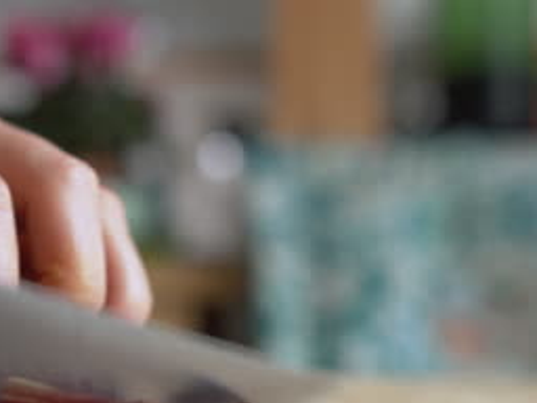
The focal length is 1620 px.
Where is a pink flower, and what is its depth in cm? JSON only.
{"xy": [38, 49], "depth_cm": 93.6}
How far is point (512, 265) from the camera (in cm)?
96.5
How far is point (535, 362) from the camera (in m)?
0.962
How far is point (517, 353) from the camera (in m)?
0.964
